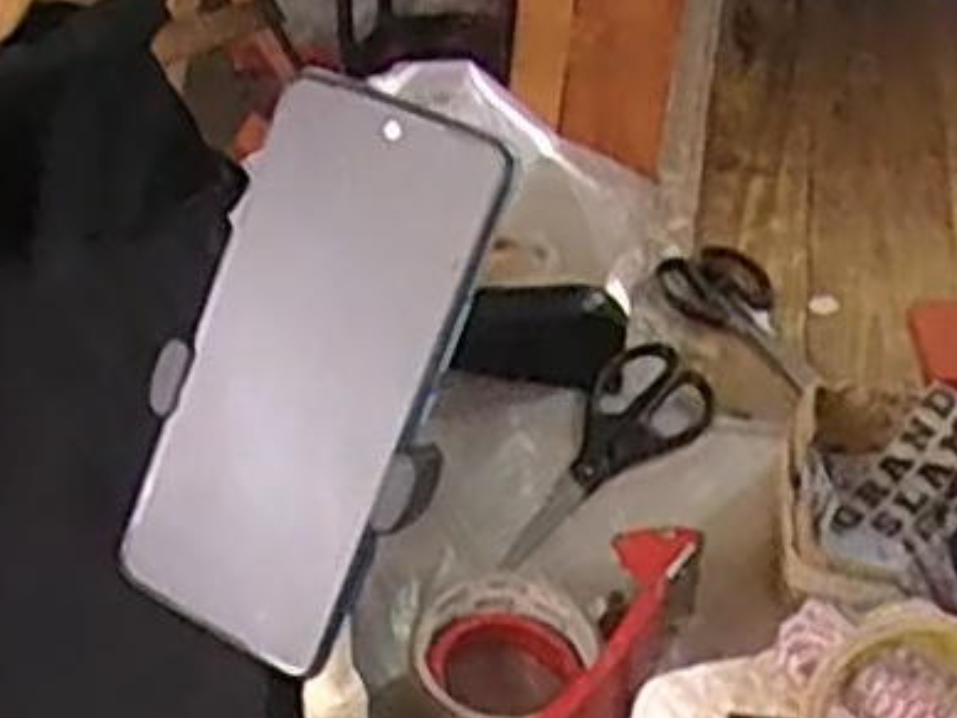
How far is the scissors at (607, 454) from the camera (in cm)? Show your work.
Opposite edges: (500, 562), (716, 408)
Real span across the line of sight ≈ 14.6 cm
Span in the image = √((716 − 500)² + (562 − 408)²) = 265 px
Focal length ≈ 1480 px
Depth = focal length × real span ÷ span in the image = 1480 × 14.6 ÷ 265 = 81.5 cm
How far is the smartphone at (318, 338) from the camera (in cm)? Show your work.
Opposite edges: (406, 101), (218, 638)
Real span across the line of sight ≈ 16.4 cm
Span in the image = √((406 − 218)² + (638 − 101)²) = 569 px
Depth = focal length × real span ÷ span in the image = 1480 × 16.4 ÷ 569 = 42.7 cm
